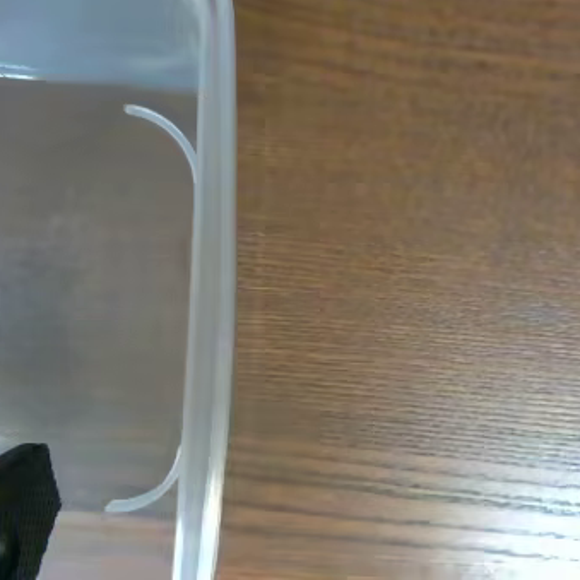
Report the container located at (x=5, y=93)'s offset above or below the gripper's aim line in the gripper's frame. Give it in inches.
1.9 inches up.
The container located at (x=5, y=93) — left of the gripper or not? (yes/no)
yes
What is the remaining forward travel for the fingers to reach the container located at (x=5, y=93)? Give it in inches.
About 4.9 inches.
